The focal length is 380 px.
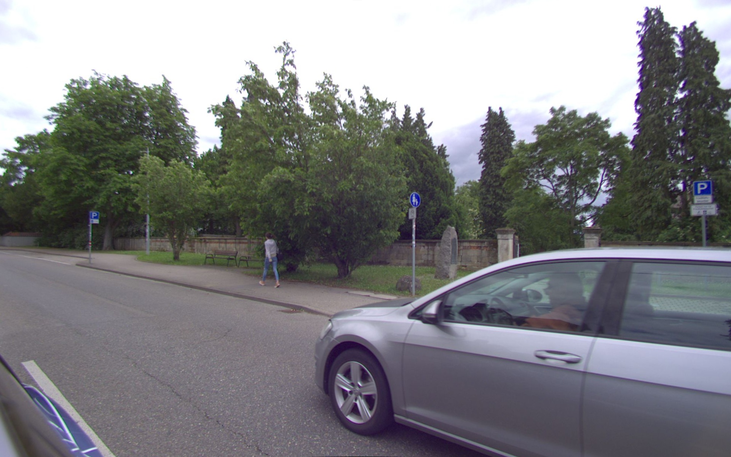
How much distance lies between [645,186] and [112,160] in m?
46.0

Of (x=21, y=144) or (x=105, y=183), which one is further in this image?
(x=21, y=144)

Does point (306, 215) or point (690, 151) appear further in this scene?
point (690, 151)

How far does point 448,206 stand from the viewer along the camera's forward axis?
64.5ft

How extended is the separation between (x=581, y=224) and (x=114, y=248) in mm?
49822

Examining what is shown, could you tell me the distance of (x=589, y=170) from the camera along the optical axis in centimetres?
3478

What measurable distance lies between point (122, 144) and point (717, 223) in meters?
52.9

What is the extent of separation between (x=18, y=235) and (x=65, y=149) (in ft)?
119

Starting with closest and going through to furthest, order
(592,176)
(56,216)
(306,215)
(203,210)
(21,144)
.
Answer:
1. (306,215)
2. (203,210)
3. (592,176)
4. (56,216)
5. (21,144)

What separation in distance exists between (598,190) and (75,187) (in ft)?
168

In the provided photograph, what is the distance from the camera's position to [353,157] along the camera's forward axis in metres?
11.7

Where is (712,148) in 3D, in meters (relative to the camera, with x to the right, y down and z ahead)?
(25.28, -5.46, 27.19)

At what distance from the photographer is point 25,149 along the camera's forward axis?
175ft

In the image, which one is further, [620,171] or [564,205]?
[564,205]

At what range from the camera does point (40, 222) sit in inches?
1879

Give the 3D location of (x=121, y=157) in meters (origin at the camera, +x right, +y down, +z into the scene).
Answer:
(-22.79, -6.53, 36.34)

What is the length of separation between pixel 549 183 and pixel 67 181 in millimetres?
47471

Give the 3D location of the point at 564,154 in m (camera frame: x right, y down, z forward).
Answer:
(19.37, -6.71, 36.00)

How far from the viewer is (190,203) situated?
22.4m

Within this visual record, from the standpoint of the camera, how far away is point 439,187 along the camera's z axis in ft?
62.3

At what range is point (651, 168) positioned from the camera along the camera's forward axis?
1112 inches

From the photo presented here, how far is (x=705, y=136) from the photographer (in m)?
29.1

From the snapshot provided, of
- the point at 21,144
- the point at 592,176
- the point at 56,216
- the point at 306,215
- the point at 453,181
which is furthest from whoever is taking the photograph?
the point at 21,144
